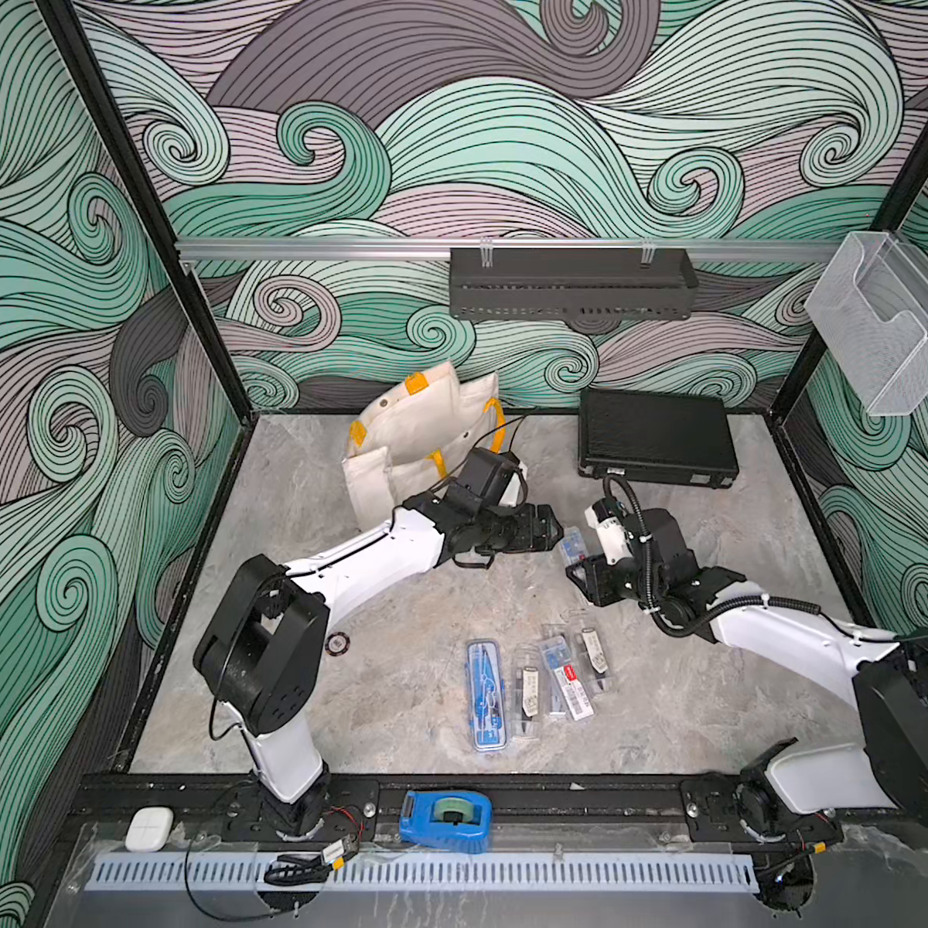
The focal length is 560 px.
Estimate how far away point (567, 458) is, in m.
1.158
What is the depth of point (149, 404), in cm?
94.5
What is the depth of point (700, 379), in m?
1.226
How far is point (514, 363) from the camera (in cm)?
119.3
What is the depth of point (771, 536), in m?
1.034
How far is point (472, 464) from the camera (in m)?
0.699
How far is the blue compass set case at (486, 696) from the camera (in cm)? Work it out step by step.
True span ≈ 16.2 cm
Opposite edges: (486, 638), (486, 753)
Span in pixels = 753 - 638 = 115 px
Depth = focal length · true span / span in pixels = 560 · 16.2 / 115 = 78.9 cm
